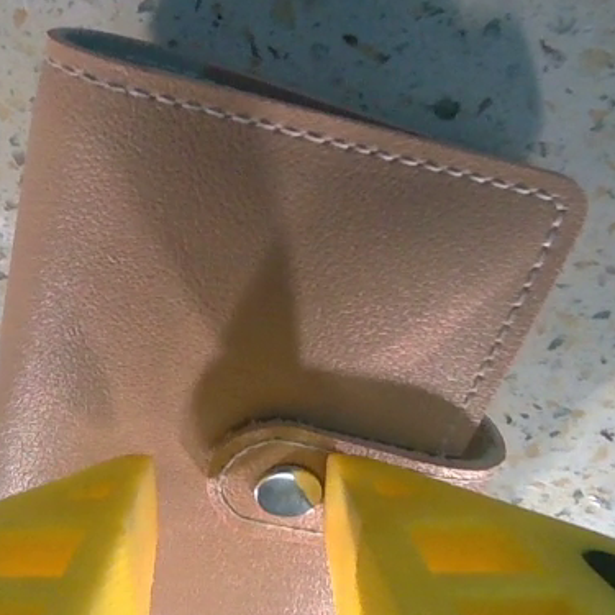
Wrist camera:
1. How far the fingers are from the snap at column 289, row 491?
0.7 cm
